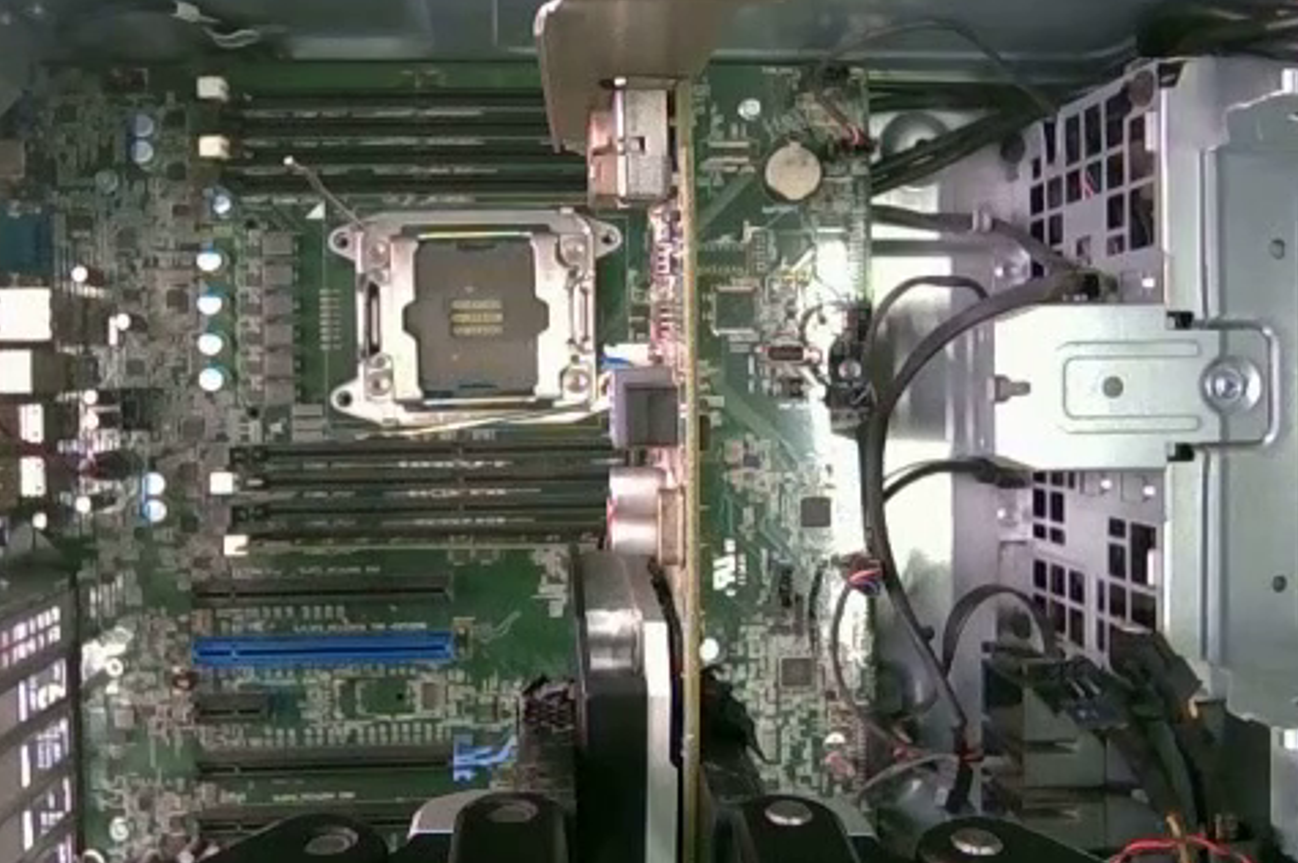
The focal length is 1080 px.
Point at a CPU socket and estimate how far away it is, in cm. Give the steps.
Location: (471, 299)
Edges: (356, 319), (594, 319)
Apparent size = 594 - 356 = 238 px
True size ≈ 8.3 cm
Distance from the camera = focal length × true size / apparent size = 1080 × 8.3 / 238 = 37.7 cm
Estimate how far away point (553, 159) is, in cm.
38.1
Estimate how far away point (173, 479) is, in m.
0.38
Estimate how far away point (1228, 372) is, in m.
0.32
